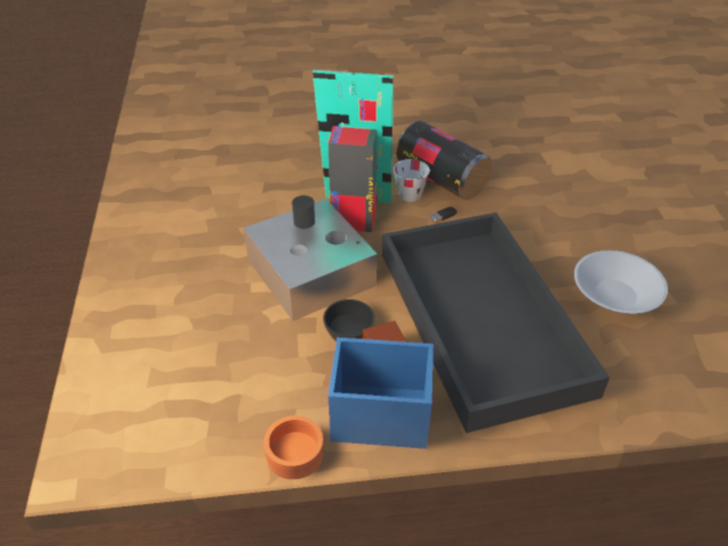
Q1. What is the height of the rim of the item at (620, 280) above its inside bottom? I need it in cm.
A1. 2

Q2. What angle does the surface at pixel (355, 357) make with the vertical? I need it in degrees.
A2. 0

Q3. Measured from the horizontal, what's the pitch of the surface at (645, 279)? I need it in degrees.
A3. 41

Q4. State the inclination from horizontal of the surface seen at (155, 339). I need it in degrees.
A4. 0

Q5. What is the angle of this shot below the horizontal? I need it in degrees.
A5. 43

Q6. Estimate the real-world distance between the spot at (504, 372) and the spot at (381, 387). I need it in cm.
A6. 13

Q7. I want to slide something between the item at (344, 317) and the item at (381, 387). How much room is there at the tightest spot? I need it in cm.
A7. 5

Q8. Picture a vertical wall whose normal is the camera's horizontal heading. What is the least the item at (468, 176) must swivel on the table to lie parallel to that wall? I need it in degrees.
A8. 46

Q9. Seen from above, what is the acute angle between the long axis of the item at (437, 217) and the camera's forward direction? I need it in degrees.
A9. 58

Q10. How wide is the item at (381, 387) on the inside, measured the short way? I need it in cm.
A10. 6

